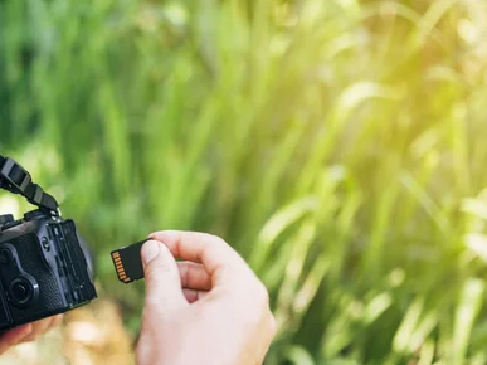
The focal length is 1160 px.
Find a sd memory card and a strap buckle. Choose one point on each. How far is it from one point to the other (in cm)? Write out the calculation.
Sd memory card: pixel (128, 262), depth ≈ 75.3 cm
Strap buckle: pixel (25, 186), depth ≈ 77.9 cm
Offset in the image plane ≈ 8.5 cm
Depth offset = 77.9 − 75.3 = 2.6 cm
Straight-line distance = √(offset in the image plane² + depth offset²) = √(8.5² + 2.6²) = 8.9 cm
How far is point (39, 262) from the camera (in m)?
0.782
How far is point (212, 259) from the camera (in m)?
0.720
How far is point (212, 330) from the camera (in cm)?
66.2
